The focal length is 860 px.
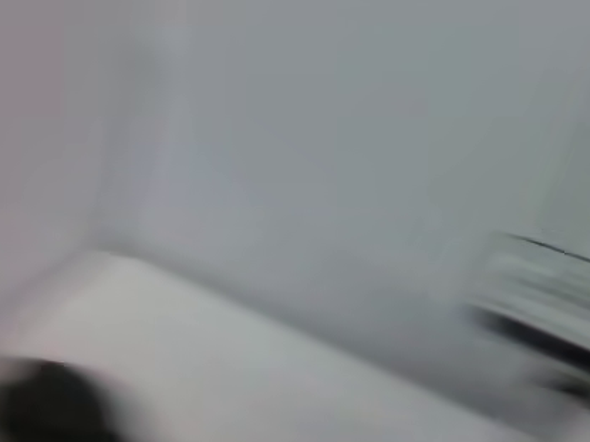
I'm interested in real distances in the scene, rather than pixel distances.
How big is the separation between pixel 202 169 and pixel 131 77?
0.354ft

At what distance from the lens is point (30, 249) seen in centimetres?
76.1

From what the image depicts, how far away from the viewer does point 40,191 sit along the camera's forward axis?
73.7cm

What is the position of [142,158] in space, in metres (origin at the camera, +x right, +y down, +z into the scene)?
(-0.146, -0.060, 0.839)

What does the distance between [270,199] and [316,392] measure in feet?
0.609

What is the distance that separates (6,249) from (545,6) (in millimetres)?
487

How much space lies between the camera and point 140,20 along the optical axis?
2.588 feet

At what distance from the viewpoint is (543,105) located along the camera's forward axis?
2.439 feet

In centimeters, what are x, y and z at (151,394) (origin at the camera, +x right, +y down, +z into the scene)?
(-11.3, 13.7, 69.5)

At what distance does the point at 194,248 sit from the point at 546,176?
34.4cm

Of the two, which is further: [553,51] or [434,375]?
[434,375]

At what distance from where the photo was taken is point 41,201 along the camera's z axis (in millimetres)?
747

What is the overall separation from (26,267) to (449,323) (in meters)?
0.391

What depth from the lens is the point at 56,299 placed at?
30.33 inches

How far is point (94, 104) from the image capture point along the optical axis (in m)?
0.777

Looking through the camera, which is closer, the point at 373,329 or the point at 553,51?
the point at 553,51

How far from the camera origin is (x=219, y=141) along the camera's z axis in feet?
2.676

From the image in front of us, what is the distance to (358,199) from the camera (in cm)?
80.8

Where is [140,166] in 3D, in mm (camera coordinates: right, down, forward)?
(-150, -52, 843)

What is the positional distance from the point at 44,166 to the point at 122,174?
4.98 inches
